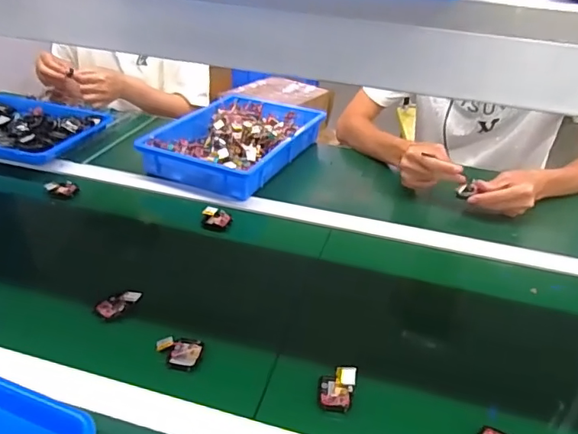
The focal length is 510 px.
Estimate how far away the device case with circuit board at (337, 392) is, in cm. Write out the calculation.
Edge pixels: (338, 366), (338, 412)
Actual size ≈ 5.1 cm
Apparent size = 412 − 366 = 46 px
Distance = focal length × actual size ÷ apparent size = 510 × 5.1 ÷ 46 = 56.5 cm
